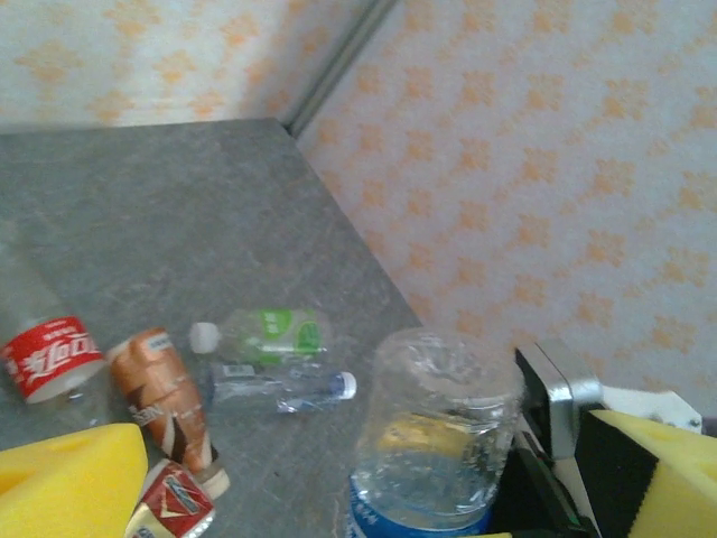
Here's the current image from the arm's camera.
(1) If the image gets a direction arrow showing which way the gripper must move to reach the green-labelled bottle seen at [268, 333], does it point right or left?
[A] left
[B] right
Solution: A
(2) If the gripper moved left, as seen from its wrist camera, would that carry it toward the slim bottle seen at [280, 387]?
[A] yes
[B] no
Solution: A
